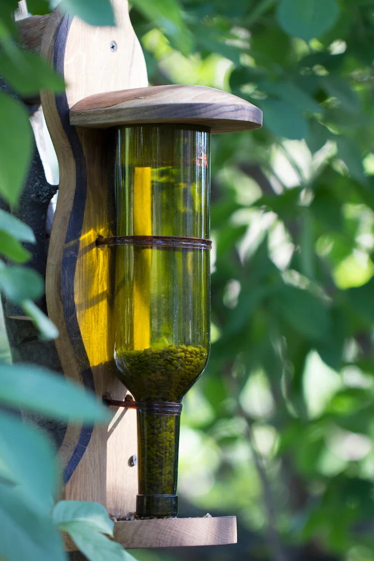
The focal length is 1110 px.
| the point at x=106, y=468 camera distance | 89.6 centimeters |
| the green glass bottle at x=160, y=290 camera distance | 85.8 centimeters |
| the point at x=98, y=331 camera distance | 88.5 centimeters |
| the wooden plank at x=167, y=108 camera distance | 81.0 centimeters |
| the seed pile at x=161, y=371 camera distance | 85.3 centimeters |
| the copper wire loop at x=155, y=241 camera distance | 86.0 centimeters |
